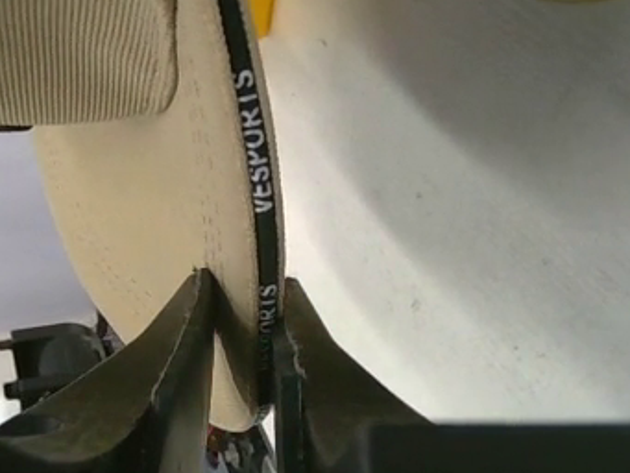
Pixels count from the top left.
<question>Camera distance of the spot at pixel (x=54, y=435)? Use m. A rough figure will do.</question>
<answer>It's roughly 0.07 m from the lens.</answer>
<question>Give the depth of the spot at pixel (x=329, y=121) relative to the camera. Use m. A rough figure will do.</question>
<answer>Estimated at 0.34 m.</answer>
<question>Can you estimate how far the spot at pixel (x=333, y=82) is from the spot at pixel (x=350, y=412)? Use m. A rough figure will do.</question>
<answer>Roughly 0.26 m in a straight line.</answer>
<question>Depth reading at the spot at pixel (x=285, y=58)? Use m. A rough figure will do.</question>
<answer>About 0.37 m from the camera.</answer>
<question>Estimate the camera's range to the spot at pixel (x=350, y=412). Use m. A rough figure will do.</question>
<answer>Its depth is about 0.08 m.</answer>
